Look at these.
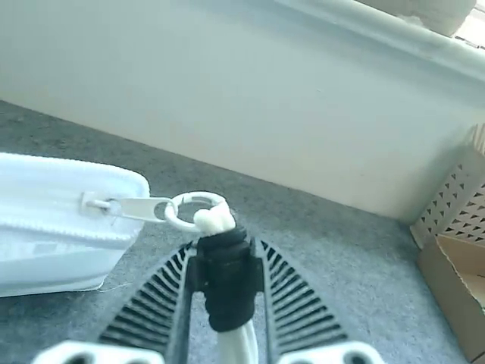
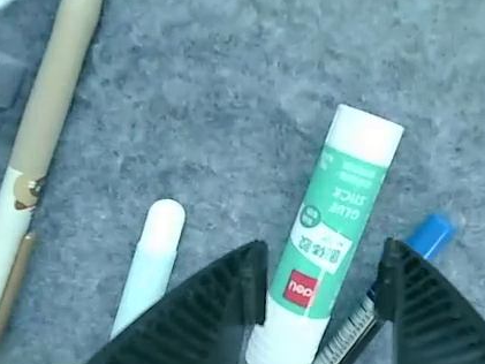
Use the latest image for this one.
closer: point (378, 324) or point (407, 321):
Point (407, 321)
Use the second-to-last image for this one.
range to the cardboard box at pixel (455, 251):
48.7 cm
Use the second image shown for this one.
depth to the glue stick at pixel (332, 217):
14.1 cm
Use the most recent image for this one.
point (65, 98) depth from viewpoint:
16.4 cm
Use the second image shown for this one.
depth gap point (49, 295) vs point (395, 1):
3.0 cm
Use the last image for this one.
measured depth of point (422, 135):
15.2 cm
